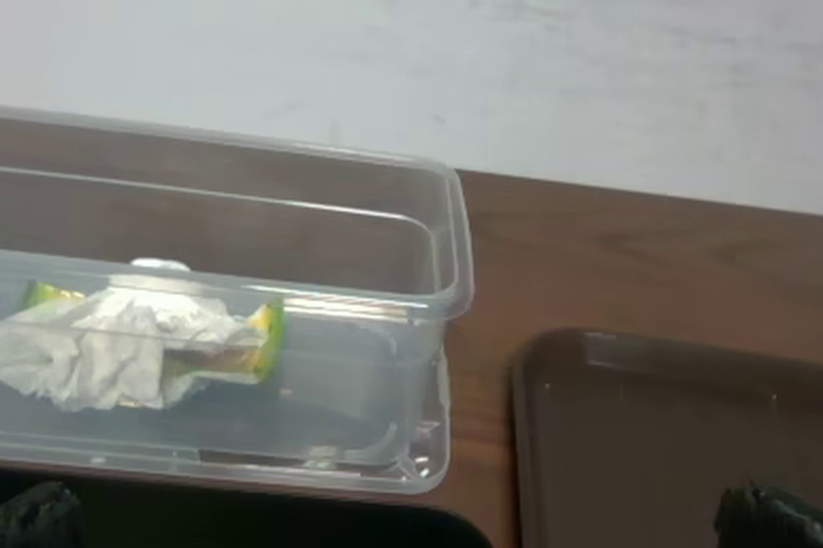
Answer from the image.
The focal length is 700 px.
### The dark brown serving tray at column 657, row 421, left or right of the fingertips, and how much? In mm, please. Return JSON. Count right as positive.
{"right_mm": 136}

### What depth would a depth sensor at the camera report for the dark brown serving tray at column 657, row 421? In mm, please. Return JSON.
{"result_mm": 362}

